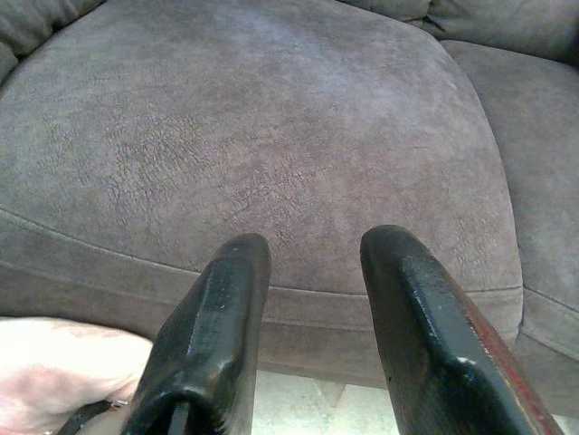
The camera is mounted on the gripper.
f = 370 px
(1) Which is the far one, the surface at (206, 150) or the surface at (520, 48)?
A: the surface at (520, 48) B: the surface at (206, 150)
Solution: A
